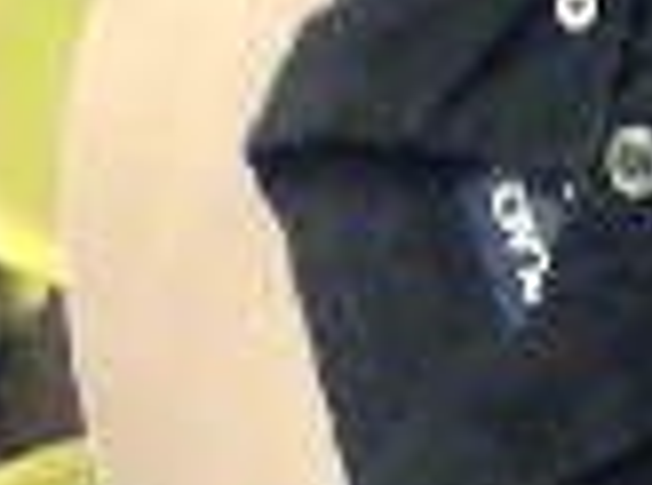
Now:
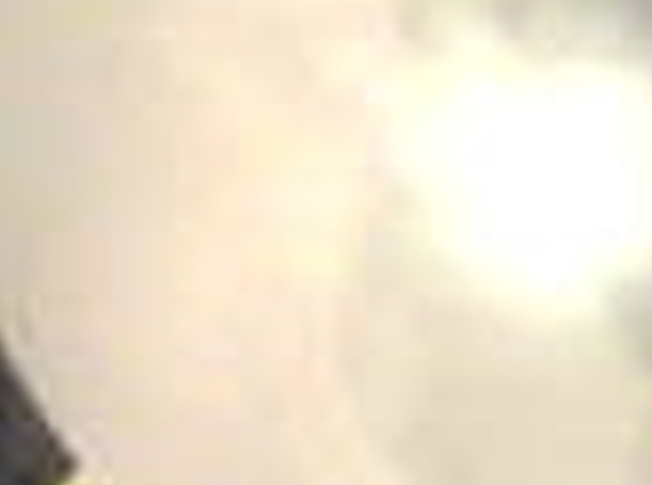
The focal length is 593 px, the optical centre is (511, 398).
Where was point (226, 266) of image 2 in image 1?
[180, 316]
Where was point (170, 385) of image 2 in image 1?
[142, 362]
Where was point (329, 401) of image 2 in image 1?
[194, 385]
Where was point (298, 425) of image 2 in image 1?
[181, 393]
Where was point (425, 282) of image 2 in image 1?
[234, 344]
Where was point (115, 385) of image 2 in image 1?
[118, 356]
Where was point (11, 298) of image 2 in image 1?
[87, 293]
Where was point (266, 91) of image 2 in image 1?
[213, 254]
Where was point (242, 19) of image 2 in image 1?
[214, 222]
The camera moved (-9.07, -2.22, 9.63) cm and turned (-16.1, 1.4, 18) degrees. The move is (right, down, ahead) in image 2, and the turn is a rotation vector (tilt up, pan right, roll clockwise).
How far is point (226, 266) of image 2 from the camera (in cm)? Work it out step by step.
Same point in image 1: (180, 316)
Lens distortion: too large to triangulate
Estimated depth ≈ 8.6 cm
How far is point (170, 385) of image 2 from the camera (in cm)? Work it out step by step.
Same point in image 1: (142, 362)
Lens distortion: too large to triangulate
Estimated depth ≈ 10.4 cm
